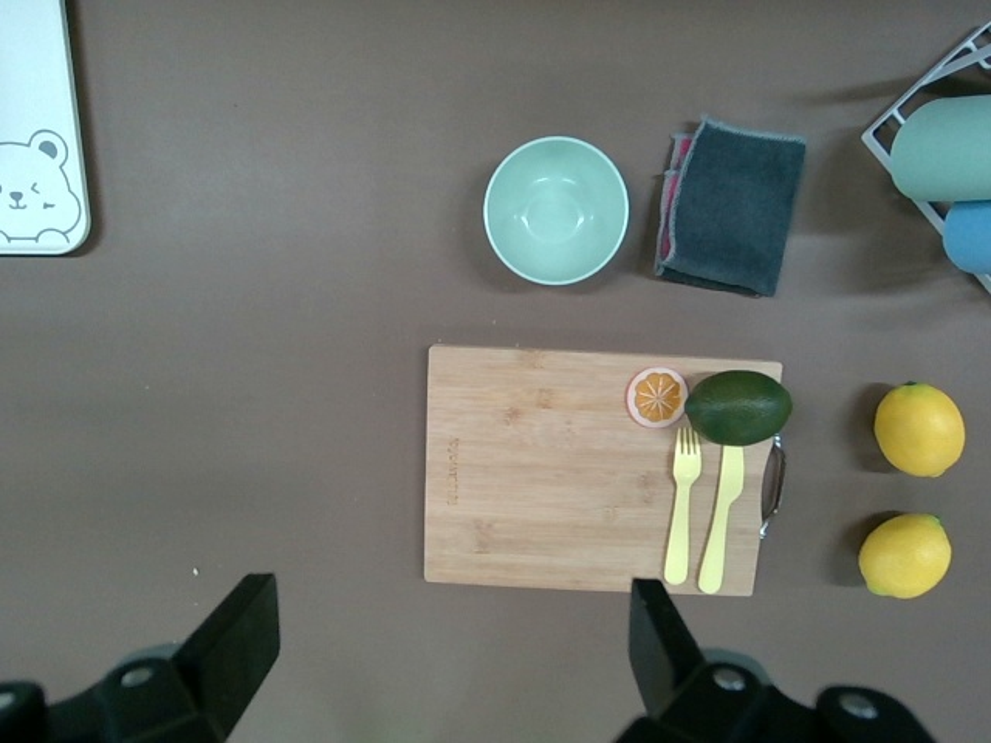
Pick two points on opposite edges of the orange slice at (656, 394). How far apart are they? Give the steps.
True span: about 5.7 cm
Edges: (656, 367), (656, 427)
Apparent span = 427 - 367 = 60 px
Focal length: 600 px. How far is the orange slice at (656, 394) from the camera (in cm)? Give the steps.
Depth = focal length * true span / apparent span = 600 * 5.7 / 60 = 57.0 cm
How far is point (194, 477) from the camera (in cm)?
60.1
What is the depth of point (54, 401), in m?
0.590
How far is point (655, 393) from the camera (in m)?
0.556
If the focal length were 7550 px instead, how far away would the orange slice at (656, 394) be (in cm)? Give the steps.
Depth = focal length * true span / apparent span = 7550 * 5.7 / 60 = 717.2 cm
